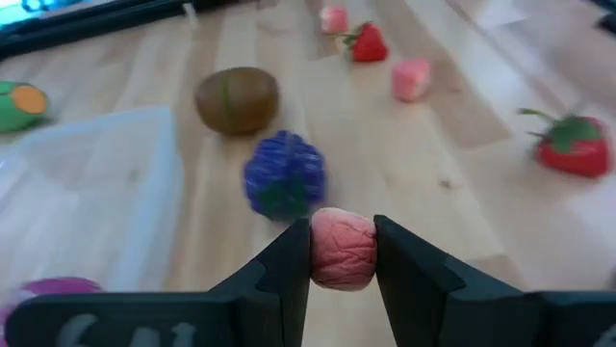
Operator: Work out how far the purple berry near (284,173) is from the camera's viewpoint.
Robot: The camera is 163 mm from the purple berry near (284,173).
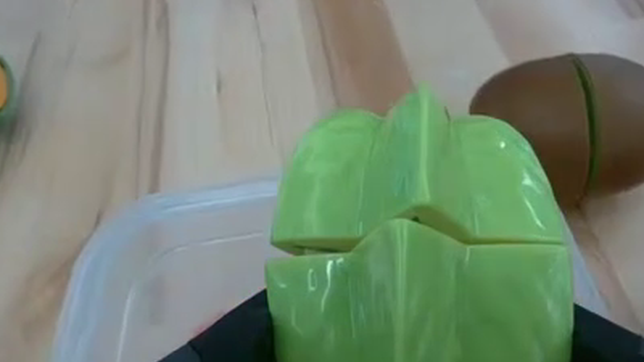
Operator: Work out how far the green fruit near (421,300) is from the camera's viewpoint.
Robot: The camera is 70 mm from the green fruit near (421,300).
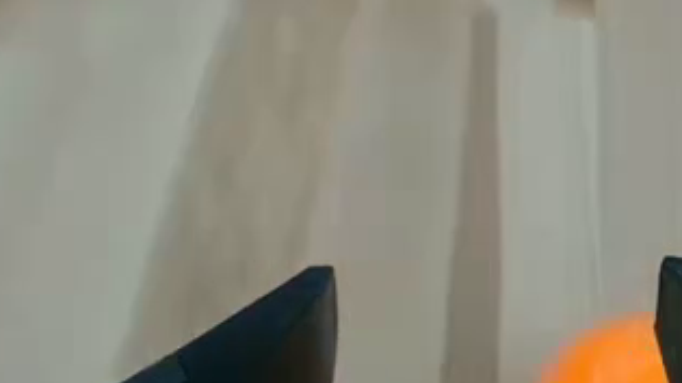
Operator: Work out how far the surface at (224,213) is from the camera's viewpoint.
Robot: The camera is 226 mm from the surface at (224,213).
